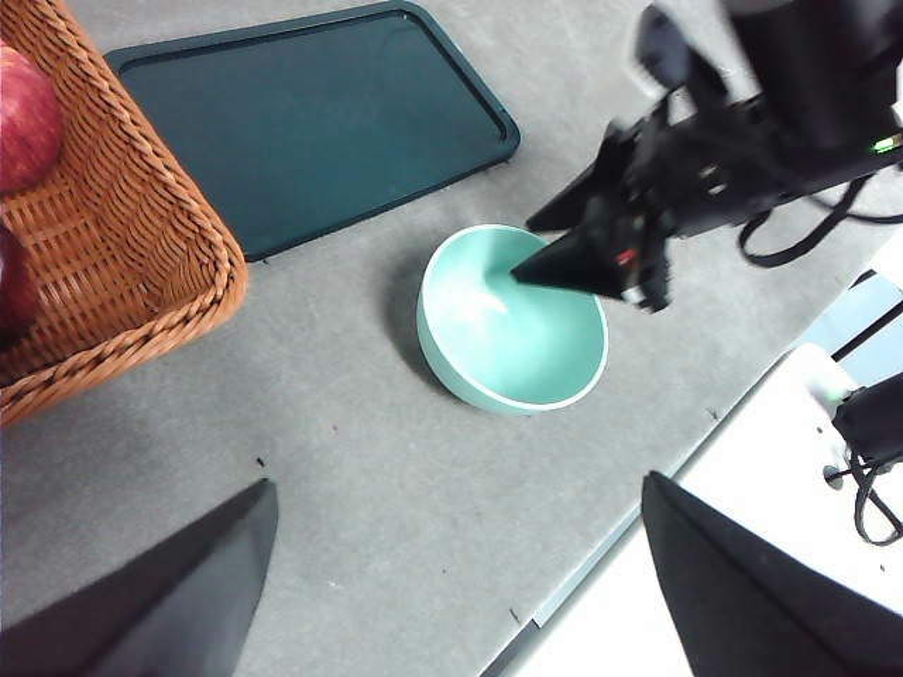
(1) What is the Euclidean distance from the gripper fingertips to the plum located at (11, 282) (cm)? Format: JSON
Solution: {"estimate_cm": 23.5}
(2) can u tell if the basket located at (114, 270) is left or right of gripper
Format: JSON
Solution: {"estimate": "left"}
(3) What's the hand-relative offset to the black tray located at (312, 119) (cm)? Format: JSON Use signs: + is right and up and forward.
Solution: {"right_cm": -10.4, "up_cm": 5.8, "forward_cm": 36.2}
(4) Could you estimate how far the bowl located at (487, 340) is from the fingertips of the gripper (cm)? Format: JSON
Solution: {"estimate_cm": 30.2}
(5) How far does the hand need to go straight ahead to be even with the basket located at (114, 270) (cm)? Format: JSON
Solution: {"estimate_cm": 22.4}
